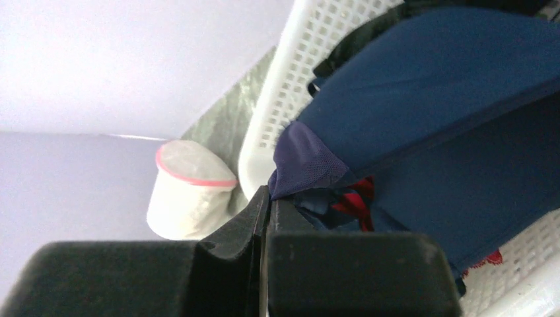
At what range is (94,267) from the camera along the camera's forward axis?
3.1 centimetres

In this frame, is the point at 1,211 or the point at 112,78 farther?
the point at 1,211

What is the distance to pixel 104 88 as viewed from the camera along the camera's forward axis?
1.793 ft

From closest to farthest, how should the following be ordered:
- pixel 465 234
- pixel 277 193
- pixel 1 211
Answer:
pixel 277 193 < pixel 465 234 < pixel 1 211

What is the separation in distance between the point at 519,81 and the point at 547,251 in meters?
0.094

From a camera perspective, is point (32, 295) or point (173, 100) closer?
point (32, 295)

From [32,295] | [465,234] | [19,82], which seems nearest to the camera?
[32,295]

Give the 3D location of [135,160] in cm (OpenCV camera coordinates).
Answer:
(-43.1, 1.0, 81.8)

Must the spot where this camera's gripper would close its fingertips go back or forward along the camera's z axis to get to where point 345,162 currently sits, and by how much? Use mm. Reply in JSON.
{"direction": "back", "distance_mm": 23}

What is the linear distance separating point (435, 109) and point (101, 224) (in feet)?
2.723

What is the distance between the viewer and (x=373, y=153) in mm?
122

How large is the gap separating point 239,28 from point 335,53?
213 millimetres

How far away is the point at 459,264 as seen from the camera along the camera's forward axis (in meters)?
0.177

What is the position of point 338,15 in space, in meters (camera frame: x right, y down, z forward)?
(0.051, -0.136, 0.273)

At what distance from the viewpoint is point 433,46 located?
0.129 m

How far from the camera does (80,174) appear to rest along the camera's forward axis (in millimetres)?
729

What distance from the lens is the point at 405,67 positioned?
0.431 ft

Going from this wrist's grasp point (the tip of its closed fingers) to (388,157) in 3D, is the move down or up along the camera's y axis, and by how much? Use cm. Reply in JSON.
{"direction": "up", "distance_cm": 1.9}

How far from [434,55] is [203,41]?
0.402 meters

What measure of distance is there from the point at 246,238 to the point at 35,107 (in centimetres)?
72.1

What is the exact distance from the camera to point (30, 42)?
0.404 metres

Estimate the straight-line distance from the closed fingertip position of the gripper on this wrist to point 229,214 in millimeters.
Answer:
452

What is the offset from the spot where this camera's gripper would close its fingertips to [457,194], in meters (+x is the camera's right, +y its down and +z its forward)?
(0.115, 0.005, 0.031)

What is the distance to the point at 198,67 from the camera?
1.686ft

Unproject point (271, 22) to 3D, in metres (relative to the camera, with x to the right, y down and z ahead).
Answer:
(-0.021, -0.200, 0.424)

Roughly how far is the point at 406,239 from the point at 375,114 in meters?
0.103

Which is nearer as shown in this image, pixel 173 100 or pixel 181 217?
pixel 181 217
